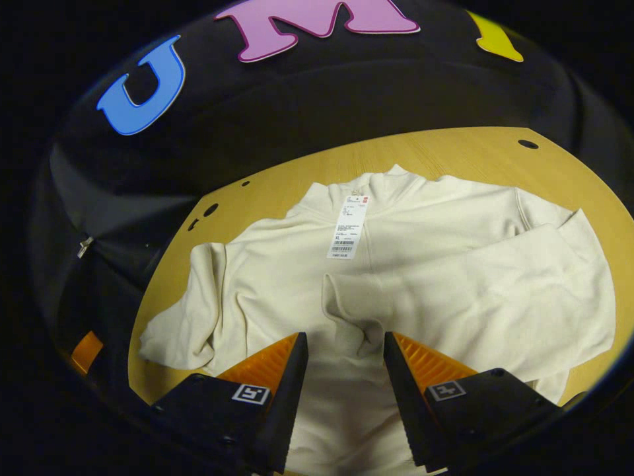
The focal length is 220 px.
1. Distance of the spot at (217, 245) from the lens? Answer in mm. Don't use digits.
three hundred forty-seven millimetres
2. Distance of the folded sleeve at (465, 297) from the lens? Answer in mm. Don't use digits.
one hundred fifty-one millimetres
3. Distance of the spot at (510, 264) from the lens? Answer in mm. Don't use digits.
one hundred forty-five millimetres
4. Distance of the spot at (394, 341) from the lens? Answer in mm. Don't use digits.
one hundred nineteen millimetres
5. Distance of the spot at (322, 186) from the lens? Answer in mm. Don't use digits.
three hundred eighty-four millimetres
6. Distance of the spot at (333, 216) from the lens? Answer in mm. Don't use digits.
three hundred fifteen millimetres
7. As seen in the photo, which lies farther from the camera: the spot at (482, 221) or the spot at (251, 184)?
the spot at (251, 184)
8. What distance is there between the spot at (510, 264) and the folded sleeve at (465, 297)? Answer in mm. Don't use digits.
sixty-six millimetres
